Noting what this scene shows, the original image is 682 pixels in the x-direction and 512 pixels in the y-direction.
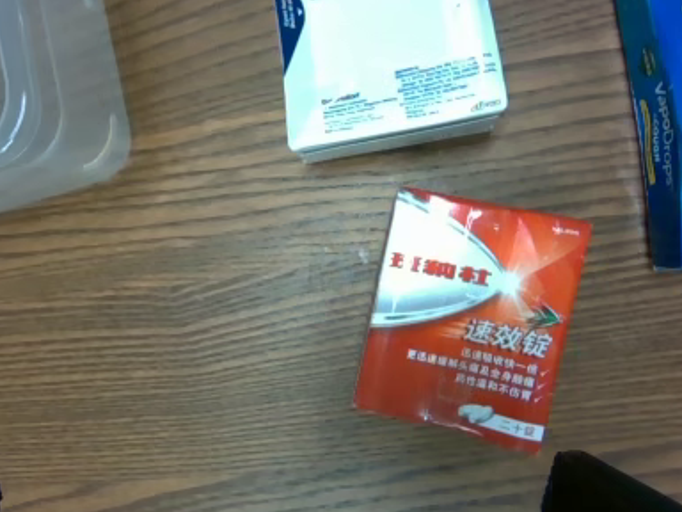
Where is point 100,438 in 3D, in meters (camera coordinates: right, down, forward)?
(-0.118, 0.090, 0.268)

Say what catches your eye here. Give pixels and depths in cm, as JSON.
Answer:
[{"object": "red box", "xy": [466, 317], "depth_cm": 21.9}, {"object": "white box", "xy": [389, 43], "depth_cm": 21.7}]

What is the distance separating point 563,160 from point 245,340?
0.505 feet

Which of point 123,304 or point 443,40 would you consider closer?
point 443,40

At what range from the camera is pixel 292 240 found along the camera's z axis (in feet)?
0.848

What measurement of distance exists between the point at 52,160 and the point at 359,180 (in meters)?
0.127

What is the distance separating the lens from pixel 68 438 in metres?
0.270

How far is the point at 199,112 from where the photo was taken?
263mm

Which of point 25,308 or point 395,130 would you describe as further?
point 25,308

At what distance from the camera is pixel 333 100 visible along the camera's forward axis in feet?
0.721

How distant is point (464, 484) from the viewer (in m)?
0.250

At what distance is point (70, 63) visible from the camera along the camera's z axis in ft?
0.731

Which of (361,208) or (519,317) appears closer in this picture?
(519,317)

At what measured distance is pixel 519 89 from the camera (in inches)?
9.81

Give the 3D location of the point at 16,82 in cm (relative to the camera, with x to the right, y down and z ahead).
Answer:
(-10.7, -5.8, 18.0)

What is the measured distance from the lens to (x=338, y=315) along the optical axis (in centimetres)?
25.6

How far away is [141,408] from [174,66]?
6.43 inches

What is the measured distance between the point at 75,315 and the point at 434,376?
0.173 m
